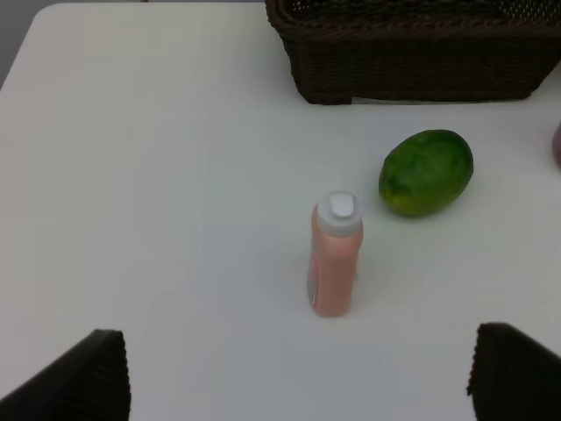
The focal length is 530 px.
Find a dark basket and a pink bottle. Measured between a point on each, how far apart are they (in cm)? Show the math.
Dark basket: at (413, 48), depth ≈ 47.3 cm
Pink bottle: at (335, 254), depth ≈ 33.0 cm
Difference across the image ≈ 18.8 cm
Depth difference = 47.3 − 33.0 = 14.3 cm
Straight-line distance = √(difference across the image² + depth difference²) = √(18.8² + 14.3²) = 23.6 cm
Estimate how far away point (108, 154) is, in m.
0.50
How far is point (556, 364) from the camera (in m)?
0.09
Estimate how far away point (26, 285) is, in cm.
41.5
